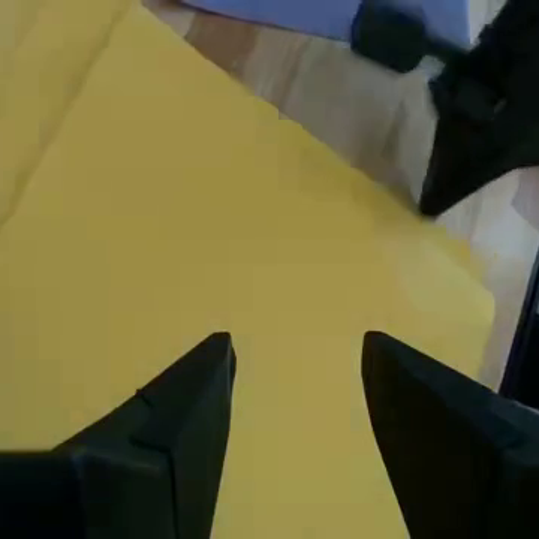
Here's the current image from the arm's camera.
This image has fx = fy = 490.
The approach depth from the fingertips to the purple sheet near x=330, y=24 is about 20.4 cm.
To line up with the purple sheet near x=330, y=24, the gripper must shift right.
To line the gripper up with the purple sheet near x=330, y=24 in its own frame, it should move 2.9 cm right and 9.4 cm up.
